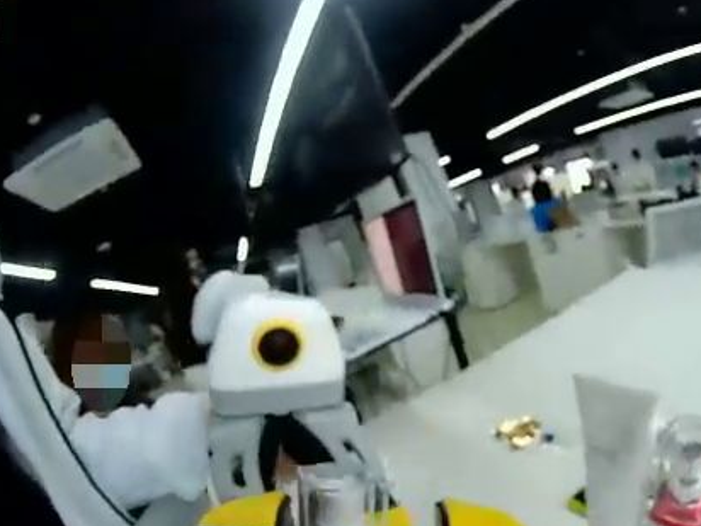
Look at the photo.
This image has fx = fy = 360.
For this image, determine the depth of the spot at 451,222. No need to be exact.
Answer:
4.4 m
For this image, determine the depth of the spot at 489,281. No need to be exact.
Answer:
3.7 m
For this image, determine the depth of the spot at 461,220. No need to be exact.
Answer:
4.3 m
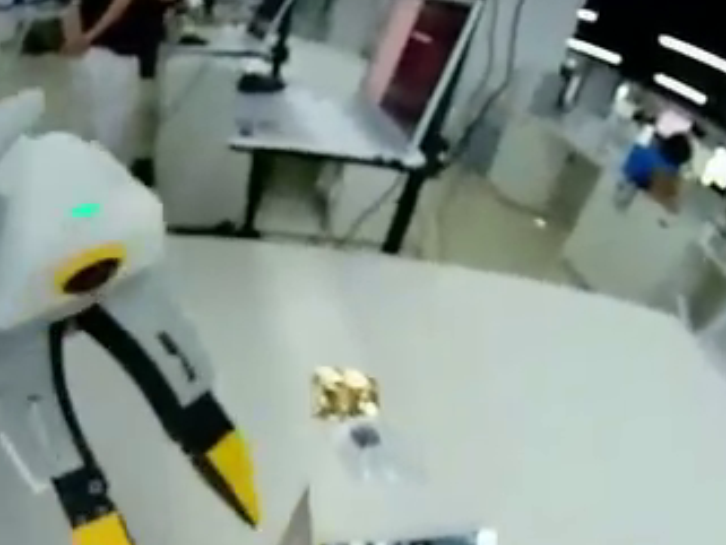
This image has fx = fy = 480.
For this image, determine the depth of the spot at 188,188. No need to be exact.
Answer:
1.8 m
For this image, determine the depth of the spot at 227,272. No need to be exact.
Answer:
0.5 m
For this image, determine the depth of the spot at 550,267. No need to be exact.
Answer:
2.8 m
